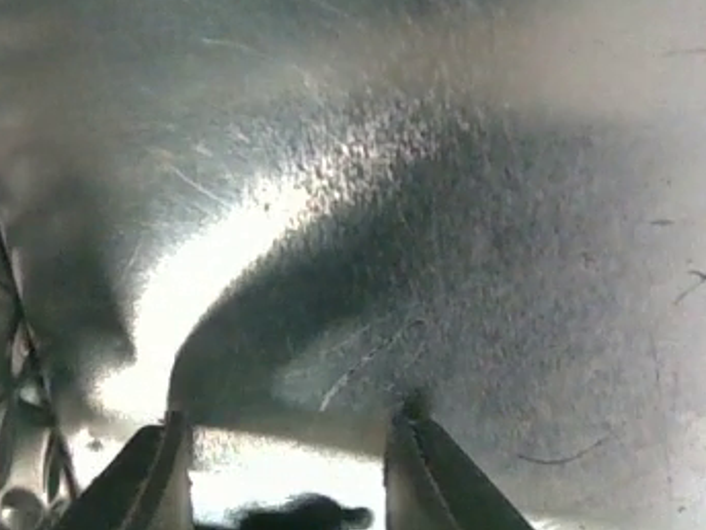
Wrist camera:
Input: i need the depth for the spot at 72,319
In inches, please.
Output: Close to 3.9 inches.
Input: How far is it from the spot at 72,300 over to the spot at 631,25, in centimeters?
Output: Close to 7.0 centimeters.
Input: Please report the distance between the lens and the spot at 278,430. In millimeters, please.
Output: About 102 millimeters.
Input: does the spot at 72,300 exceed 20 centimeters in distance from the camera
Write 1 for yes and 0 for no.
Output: 0
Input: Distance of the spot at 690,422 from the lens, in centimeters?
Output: Close to 9.7 centimeters.
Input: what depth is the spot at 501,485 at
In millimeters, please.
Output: I'd estimate 102 millimeters.
